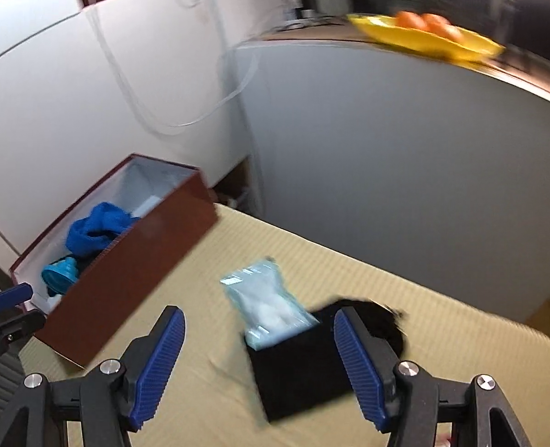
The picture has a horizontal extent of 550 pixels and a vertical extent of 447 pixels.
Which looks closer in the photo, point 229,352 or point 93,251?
point 229,352

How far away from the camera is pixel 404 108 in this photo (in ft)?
1.576

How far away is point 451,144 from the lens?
466 mm

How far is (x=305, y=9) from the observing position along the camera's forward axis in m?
0.714

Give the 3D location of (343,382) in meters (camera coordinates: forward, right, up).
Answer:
(0.242, 0.070, -0.155)

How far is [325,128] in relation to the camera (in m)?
0.622

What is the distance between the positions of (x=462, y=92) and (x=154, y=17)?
590 mm

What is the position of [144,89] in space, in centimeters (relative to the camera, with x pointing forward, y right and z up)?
(47.0, -25.0, 26.7)

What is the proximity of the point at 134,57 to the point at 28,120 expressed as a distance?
22.9 cm

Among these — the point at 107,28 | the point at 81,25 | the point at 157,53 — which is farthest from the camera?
the point at 157,53

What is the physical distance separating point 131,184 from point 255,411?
0.431 metres

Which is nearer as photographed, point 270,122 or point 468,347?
point 468,347

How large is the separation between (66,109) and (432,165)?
69.8 cm

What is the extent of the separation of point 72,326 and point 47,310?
5.12 inches

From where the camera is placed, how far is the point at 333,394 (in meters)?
0.242

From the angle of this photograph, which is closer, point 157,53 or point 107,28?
point 107,28

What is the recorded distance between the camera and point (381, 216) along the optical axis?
27.47 inches

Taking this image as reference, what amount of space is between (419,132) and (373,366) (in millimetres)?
542

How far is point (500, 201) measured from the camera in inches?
18.18

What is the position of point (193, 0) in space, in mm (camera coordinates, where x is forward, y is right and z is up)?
(461, -168, 493)

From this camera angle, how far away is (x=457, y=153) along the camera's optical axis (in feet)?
1.539

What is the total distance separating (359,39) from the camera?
0.501 metres

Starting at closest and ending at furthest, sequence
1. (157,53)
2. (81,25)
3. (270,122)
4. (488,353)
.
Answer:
(488,353) → (81,25) → (157,53) → (270,122)
